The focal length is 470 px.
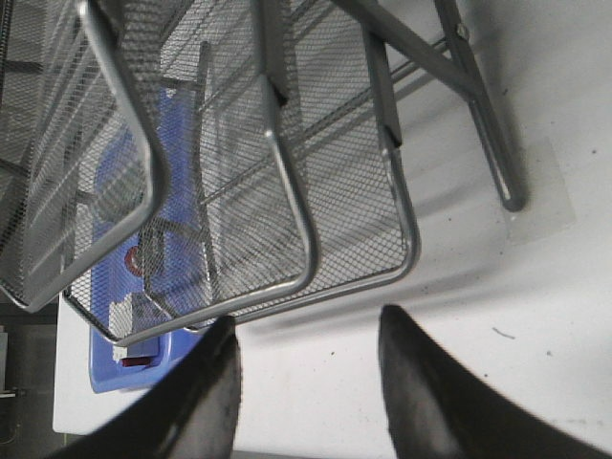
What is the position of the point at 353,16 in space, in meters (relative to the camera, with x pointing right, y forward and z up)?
(0.020, 0.191, 0.081)

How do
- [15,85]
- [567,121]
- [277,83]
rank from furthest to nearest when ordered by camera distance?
1. [15,85]
2. [567,121]
3. [277,83]

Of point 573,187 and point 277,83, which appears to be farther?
point 573,187

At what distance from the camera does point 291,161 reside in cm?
15.2

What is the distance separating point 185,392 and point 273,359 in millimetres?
280

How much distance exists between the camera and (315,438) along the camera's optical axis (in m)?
0.304

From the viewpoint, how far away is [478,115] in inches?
8.83

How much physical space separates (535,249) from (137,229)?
16.6 cm

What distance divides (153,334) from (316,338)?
0.104 meters

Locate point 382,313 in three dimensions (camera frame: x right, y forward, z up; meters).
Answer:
(0.018, 0.109, -0.022)

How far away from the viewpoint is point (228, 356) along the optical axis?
0.097 m

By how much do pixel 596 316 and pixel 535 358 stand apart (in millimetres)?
31

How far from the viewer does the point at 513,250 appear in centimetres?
21.7

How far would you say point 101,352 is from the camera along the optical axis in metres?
0.589

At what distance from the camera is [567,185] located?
20.2 cm

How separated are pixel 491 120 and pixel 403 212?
70mm

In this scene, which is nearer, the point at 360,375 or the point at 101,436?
the point at 101,436

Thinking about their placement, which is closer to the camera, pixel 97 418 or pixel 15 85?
pixel 15 85

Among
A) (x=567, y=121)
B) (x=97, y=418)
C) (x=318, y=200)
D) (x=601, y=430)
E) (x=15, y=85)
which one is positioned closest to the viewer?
(x=601, y=430)

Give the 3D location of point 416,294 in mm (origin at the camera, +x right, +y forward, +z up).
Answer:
(61, 255, -41)

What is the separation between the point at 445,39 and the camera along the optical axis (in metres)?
0.233

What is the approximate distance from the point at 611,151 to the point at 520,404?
0.369 feet

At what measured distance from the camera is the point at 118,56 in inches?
4.82
